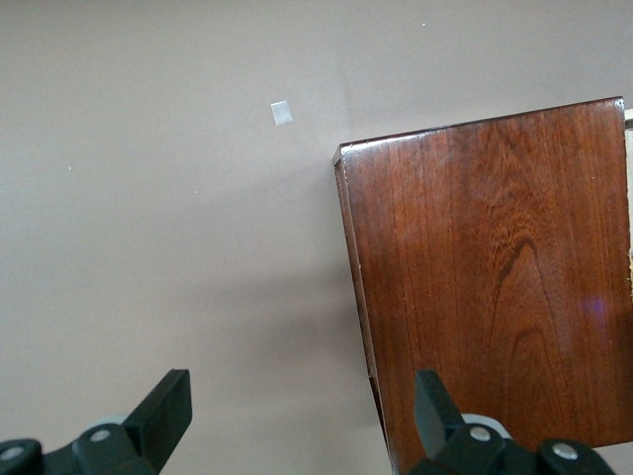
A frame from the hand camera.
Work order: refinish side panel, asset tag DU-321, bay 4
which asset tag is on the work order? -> The asset tag is DU-321.
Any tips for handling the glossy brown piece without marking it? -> Use soft, clean contact pads and don't drag anything hard across the polished surface.
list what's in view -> Brown wood-grain piece, small pale square, plain greyish surface, black gripper fingers
Tell me how far into the scene the box at (496, 278) sits, measured from the camera. A rough figure will do. -> About 36 cm.
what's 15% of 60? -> It's 9
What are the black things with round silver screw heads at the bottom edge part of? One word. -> Gripper
